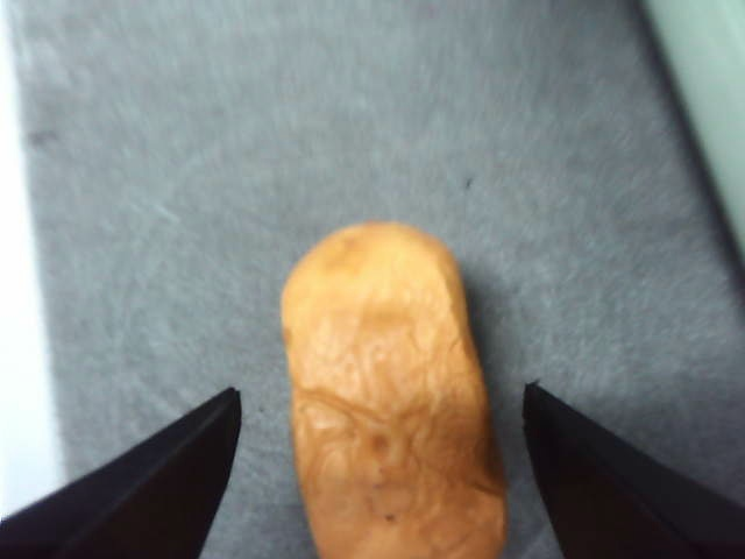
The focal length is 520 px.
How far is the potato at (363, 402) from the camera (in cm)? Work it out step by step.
True span ≈ 4.1 cm
Edge pixels: (292, 416), (483, 381)
Span in pixels = √((483 - 292)² + (416 - 381)²) = 194 px
Depth = focal length × true span / span in pixels = 520 × 4.1 / 194 = 11.0 cm
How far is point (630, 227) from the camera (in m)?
0.177
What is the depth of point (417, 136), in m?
0.183
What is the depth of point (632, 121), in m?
0.186
